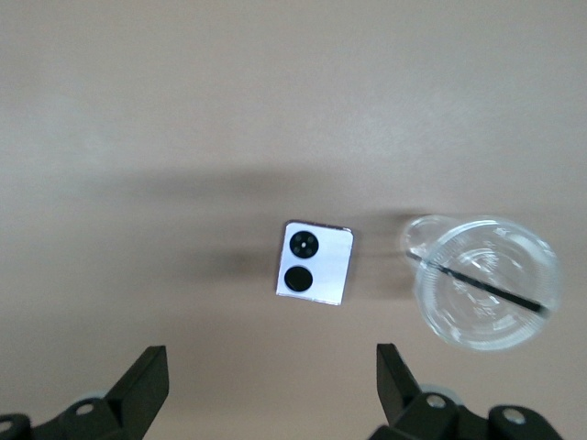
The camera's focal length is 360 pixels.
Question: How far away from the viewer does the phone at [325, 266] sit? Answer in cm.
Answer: Approx. 38.9cm

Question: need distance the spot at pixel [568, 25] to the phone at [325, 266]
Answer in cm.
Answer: Approx. 33.5cm

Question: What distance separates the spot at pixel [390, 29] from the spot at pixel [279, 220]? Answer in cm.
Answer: Approx. 22.7cm

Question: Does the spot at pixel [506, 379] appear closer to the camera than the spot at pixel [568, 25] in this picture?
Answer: No

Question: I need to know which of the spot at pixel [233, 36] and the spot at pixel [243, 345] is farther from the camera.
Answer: The spot at pixel [243, 345]

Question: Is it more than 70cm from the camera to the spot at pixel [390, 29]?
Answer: No

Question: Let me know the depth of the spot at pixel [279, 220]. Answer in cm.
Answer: Approx. 39.8cm

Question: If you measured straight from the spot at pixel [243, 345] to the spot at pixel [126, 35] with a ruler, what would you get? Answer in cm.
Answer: Approx. 37.1cm

